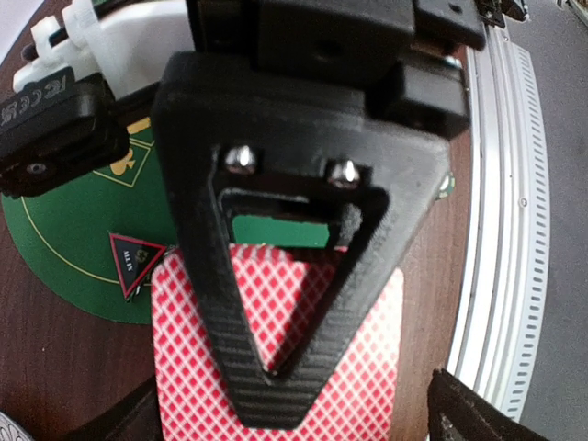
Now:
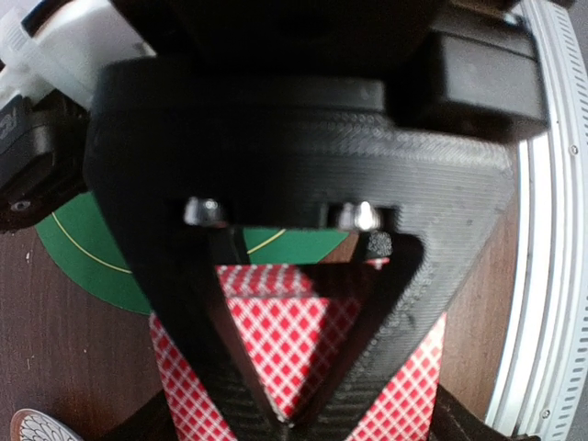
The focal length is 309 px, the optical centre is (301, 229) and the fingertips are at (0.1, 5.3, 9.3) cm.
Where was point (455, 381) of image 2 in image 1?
[397, 405]
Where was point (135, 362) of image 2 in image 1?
[93, 366]
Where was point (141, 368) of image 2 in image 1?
[97, 372]
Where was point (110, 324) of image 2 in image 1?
[72, 325]
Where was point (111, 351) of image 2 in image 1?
[69, 352]
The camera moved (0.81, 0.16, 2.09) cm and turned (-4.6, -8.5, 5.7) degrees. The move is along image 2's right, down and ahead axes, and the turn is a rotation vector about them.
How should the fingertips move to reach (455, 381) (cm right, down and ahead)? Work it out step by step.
Match in image 1: (397, 405)
Lens distortion: too large to triangulate
Estimated depth ≈ 22.9 cm
Right of the camera ≈ 13.6 cm
Down from the camera ≈ 13.5 cm
From the fingertips = (right, down, depth) - fingertips = (13.6, 13.5, 22.9) - (0.1, 5.3, 9.3) = (13.5, 8.2, 13.6) cm
Is that point where the fingertips would close? no
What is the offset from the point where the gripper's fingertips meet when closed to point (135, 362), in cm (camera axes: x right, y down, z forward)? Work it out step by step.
Match in image 1: (93, 366)
Lens distortion: too large to triangulate
Estimated depth ≈ 25.2 cm
Right of the camera ≈ -16.2 cm
Down from the camera ≈ 12.9 cm
From the fingertips = (right, down, depth) - fingertips = (-16.2, 12.9, 25.2) - (0.1, 5.3, 9.3) = (-16.3, 7.6, 15.9) cm
Is that point where the fingertips would close? no
